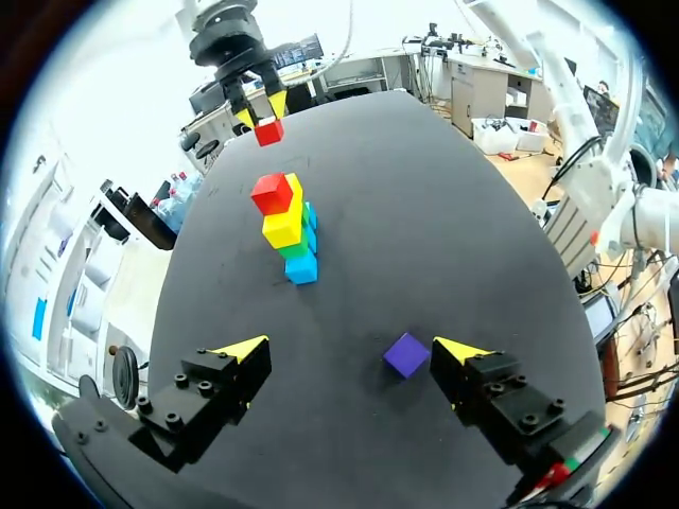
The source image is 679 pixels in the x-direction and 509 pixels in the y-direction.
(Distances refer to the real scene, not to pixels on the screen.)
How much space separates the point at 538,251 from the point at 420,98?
8.940 ft

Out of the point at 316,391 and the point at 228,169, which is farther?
the point at 228,169

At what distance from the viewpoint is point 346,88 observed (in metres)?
2.173

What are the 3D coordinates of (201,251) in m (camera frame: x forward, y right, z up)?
(0.358, -0.283, 0.014)

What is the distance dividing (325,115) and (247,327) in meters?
0.622

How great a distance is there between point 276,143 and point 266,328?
503 millimetres

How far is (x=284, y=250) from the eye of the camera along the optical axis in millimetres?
241

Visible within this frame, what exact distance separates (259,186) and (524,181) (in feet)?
5.971

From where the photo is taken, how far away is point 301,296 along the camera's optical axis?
0.867 feet

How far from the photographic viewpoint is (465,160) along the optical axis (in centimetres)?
34.1

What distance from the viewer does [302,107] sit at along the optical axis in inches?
78.55

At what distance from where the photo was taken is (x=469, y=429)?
0.144 metres

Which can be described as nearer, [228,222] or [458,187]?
[458,187]

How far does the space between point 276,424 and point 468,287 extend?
26.2 centimetres

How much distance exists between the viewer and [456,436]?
0.144 metres

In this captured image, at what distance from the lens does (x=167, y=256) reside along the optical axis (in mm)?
951

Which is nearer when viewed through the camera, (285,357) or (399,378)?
(399,378)

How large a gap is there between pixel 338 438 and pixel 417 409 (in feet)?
0.269

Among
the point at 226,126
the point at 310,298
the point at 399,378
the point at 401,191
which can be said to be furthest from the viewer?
the point at 226,126

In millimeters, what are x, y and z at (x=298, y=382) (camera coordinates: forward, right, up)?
(208, -54, -131)

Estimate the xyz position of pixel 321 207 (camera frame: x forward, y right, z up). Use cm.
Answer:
(34.2, -4.3, 8.2)

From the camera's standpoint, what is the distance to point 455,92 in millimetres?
1471

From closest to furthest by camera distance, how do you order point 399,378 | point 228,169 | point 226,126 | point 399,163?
point 399,378 → point 399,163 → point 228,169 → point 226,126
